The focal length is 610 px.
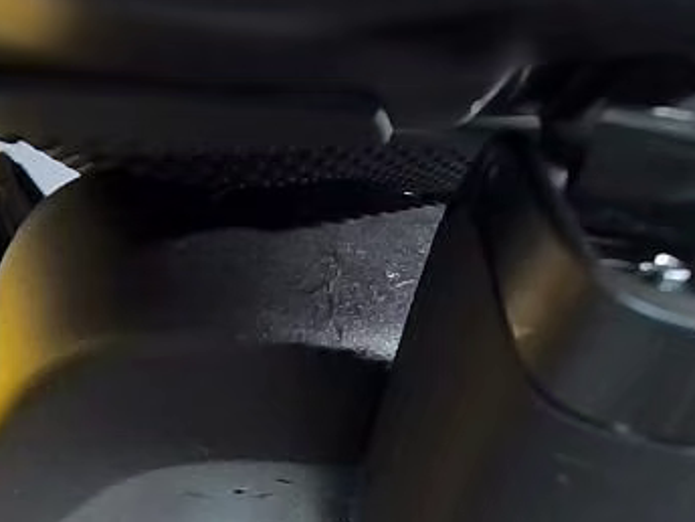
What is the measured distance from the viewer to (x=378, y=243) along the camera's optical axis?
91 mm

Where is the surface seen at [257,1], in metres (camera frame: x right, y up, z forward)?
(-0.007, 0.020, 0.050)

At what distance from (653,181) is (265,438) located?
0.057 m

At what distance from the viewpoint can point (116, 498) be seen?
0.306ft

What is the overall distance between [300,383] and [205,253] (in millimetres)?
22

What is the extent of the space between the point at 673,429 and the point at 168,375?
5.8cm

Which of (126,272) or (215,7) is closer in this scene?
(215,7)

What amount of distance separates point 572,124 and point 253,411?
5.2 cm

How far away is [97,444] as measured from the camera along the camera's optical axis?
8.6 cm

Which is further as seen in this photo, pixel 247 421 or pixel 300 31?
pixel 247 421

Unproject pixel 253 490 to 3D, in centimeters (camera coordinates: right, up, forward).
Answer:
(-1.4, -3.5, 9.1)

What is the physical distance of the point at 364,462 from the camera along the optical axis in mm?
84

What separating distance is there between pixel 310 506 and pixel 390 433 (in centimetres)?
2.7

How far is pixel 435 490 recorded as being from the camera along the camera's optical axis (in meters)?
0.067

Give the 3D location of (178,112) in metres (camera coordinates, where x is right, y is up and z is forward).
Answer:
(-0.016, 0.014, 0.058)

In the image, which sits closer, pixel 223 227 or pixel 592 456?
pixel 592 456

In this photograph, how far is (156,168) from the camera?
0.084 m

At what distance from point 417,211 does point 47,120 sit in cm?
5.6

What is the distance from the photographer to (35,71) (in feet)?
0.181

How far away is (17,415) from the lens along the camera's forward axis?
0.083 metres

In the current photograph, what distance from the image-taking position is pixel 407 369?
7.1 cm
